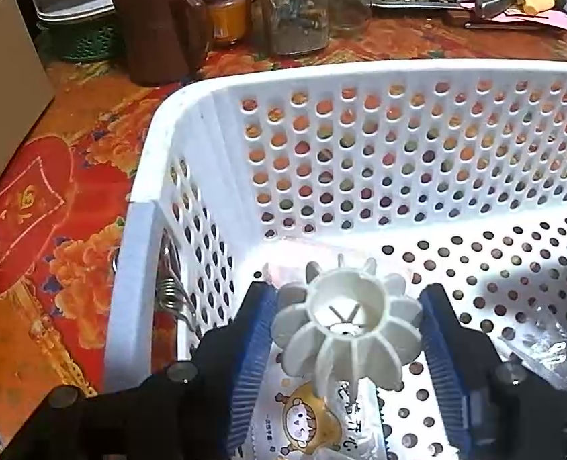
How do the white perforated plastic basket @ 398,83 and the spot at 457,151 compare, which is closer to the camera?
Answer:
the white perforated plastic basket @ 398,83
How do the small cartoon-printed tissue packet @ 313,432 and the red-and-orange patterned tablecloth @ 87,138 compare, which is closer to the camera?
Answer:
the small cartoon-printed tissue packet
How do the brown plastic mug @ 158,19 and the spot at 334,225 compare, which is closer to the camera?
Answer:
the spot at 334,225
How do the spot at 47,272 and the spot at 148,55 compare, which is closer to the camera?
Answer:
the spot at 47,272
